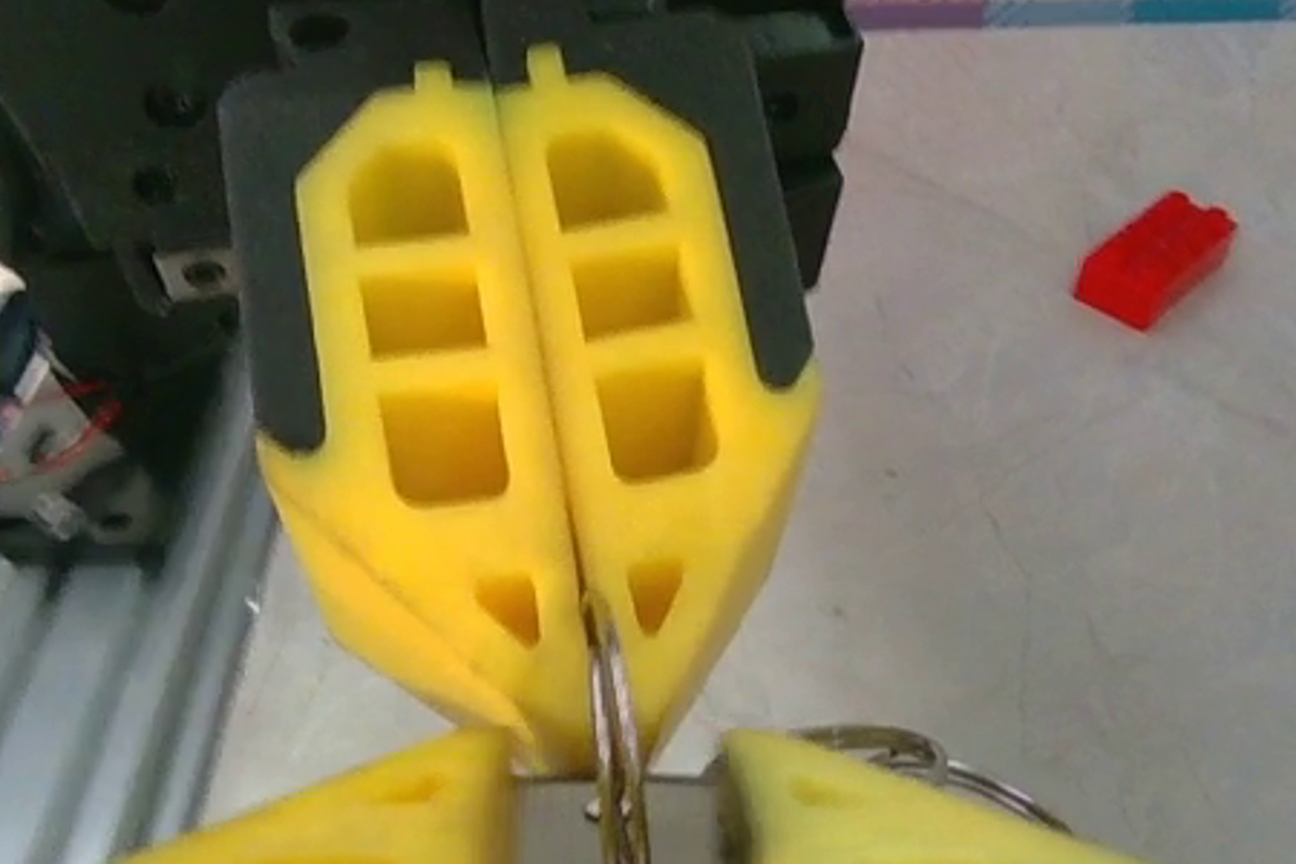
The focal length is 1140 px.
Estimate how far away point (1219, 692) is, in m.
0.310
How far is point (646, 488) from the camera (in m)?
0.097
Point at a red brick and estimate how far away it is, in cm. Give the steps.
Location: (1159, 260)
Endpoints: (1124, 224), (1188, 294)
Apparent size = √((1188 − 1124)² + (294 − 224)²) = 95 px
Real size ≈ 3.6 cm
Depth = focal length × real size / apparent size = 1140 × 3.6 / 95 = 43.2 cm
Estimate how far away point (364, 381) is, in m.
0.098
